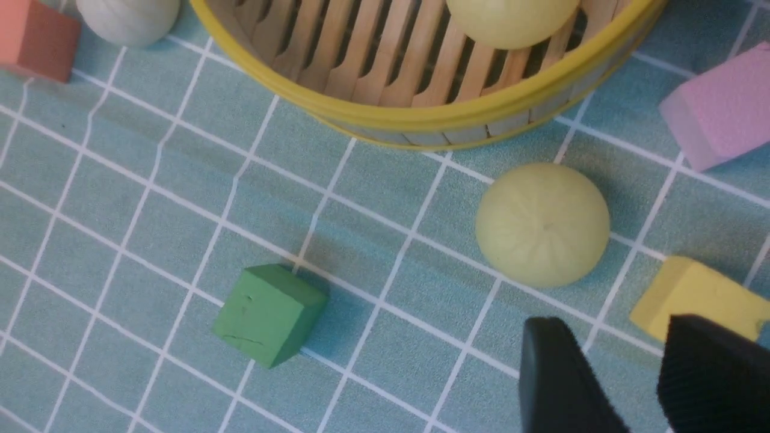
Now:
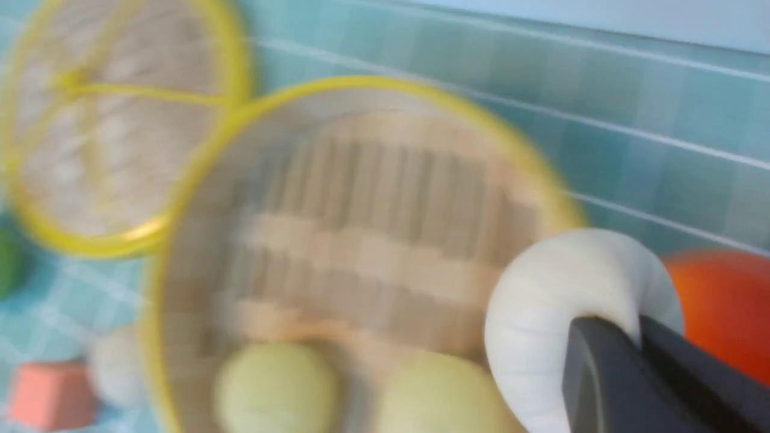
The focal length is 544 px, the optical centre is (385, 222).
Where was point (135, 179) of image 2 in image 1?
out of view
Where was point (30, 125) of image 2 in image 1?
out of view
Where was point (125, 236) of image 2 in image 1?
out of view
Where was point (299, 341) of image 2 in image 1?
out of view
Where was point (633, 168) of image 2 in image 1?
out of view
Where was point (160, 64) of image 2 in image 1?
out of view
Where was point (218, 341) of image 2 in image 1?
out of view
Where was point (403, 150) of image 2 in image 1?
out of view
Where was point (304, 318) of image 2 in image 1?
out of view
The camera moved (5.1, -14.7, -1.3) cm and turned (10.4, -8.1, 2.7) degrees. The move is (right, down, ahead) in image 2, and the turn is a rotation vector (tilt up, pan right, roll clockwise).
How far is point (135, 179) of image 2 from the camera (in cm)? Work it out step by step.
Same point in image 1: out of view, so can't triangulate
Depth by eye ~ 35.5 cm
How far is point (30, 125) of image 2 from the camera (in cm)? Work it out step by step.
Same point in image 1: out of view, so can't triangulate
Depth by eye ~ 40.4 cm
